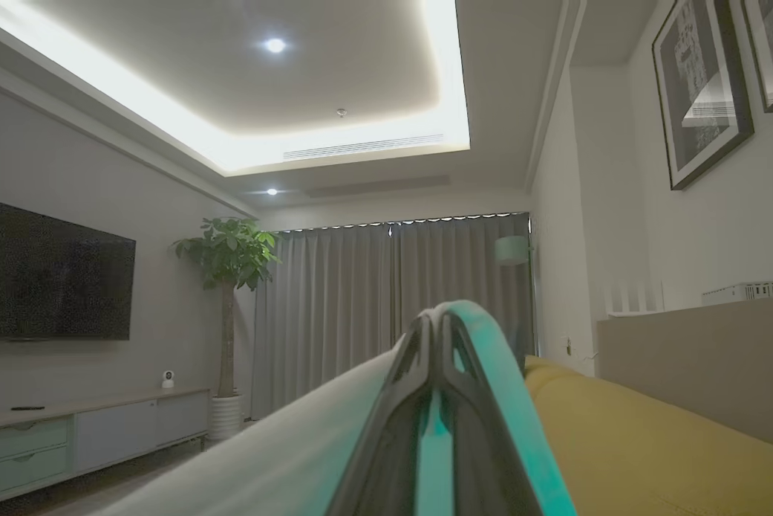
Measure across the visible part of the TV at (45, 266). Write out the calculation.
Actual size ≈ 72.3 cm
Edge pixels: (45, 340), (46, 216)
Size in the image = sqrt((46 - 45)^2 + (340 - 216)^2) = 124 px
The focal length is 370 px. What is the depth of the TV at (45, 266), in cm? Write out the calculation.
Distance from the camera = focal length * actual size / size in the image = 370 * 72.3 / 124 = 215.7 cm
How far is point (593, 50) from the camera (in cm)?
171.5
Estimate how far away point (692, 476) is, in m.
0.421
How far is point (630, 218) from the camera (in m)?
1.699
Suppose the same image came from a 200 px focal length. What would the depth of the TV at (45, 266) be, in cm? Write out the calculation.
Distance from the camera = focal length * actual size / size in the image = 200 * 72.3 / 124 = 116.6 cm
